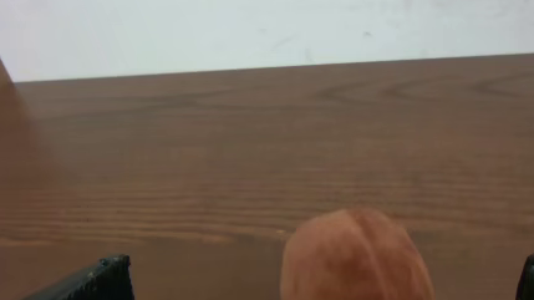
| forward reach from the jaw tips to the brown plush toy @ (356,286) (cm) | 7.2 |
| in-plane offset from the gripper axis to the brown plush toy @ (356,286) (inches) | right: 0.7, then down: 3.1 |
